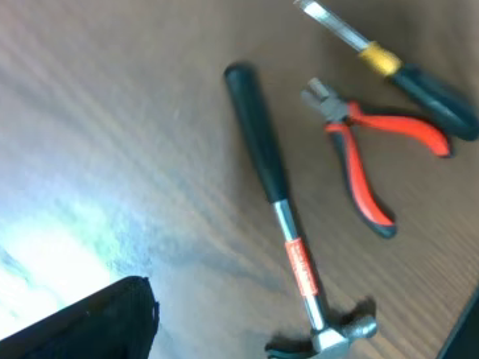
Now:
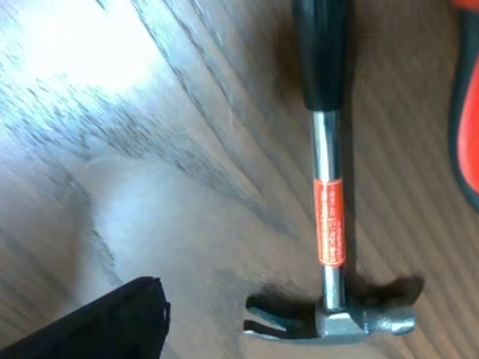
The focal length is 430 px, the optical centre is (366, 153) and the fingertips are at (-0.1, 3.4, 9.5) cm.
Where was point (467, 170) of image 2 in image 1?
[367, 213]
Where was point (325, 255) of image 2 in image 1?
[304, 288]
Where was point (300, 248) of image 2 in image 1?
[290, 298]
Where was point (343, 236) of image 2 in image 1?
[312, 275]
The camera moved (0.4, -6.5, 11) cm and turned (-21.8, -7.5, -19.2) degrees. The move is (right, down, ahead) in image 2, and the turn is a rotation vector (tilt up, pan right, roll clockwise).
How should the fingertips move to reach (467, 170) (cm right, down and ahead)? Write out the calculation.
In image 1: (367, 213)
Lens distortion: small
Without the rotation = (367, 213) rotated by (21.8, 7.5, 19.2) degrees = (431, 56)
Parallax in y = 56 - 170 = -114 px
Pixels from centre = 56 - 153 = -97 px
Depth = (focal length · move down - pixels from centre · move ahead) / parallax = (430 · (-6.5) - (-97) · 11) / (-114) = (-2795 - (-1067)) / (-114) = -1728 / (-114) = 15.2 cm
Right of the camera = (x - centre x) · depth / focal length = (467 - 366) · 15.2 / 430 = 3.6 cm
Down from the camera = (y - centre y) · depth / focal length = (170 - 153) · 15.2 / 430 = 0.6 cm
From the fingertips = (right, down, depth) - fingertips = (3.6, 0.6, 15.2) - (-0.1, 3.4, 9.5) = (3.7, -2.8, 5.7) cm
Between the fingers? no
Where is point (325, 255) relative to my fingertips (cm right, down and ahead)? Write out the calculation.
In image 1: (304, 288)
Lens distortion: small
Without the rotation = (304, 288) rotated by (21.8, 7.5, 19.2) degrees = (349, 105)
Parallax in y = 105 - 255 = -150 px
Pixels from centre = 105 - 153 = -48 px
Depth = (focal length · move down - pixels from centre · move ahead) / parallax = (430 · (-6.5) - (-48) · 11) / (-150) = (-2795 - (-528)) / (-150) = -2267 / (-150) = 15.1 cm
Right of the camera = (x - centre x) · depth / focal length = (325 - 366) · 15.1 / 430 = -1.4 cm
Down from the camera = (y - centre y) · depth / focal length = (255 - 153) · 15.1 / 430 = 3.6 cm
From the fingertips = (right, down, depth) - fingertips = (-1.4, 3.6, 15.1) - (-0.1, 3.4, 9.5) = (-1.3, 0.2, 5.6) cm
Between the fingers? no
